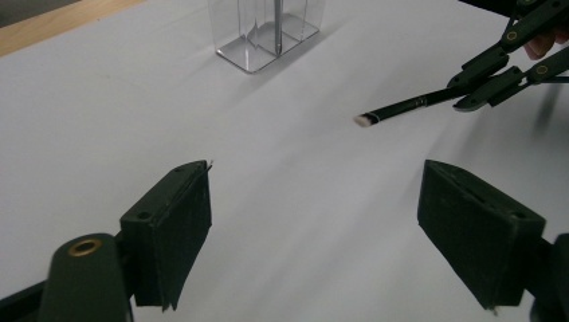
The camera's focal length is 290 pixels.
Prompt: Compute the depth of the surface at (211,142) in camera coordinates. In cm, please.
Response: Approximately 24.7 centimetres

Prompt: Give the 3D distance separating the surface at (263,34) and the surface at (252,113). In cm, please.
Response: Approximately 7.9 centimetres

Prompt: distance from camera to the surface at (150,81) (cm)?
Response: Approximately 28.6 centimetres

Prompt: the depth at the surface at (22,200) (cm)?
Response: Approximately 20.4 centimetres

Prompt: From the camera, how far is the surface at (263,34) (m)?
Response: Approximately 0.279 metres

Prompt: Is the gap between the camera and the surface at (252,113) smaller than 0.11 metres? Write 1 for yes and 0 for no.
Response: 0

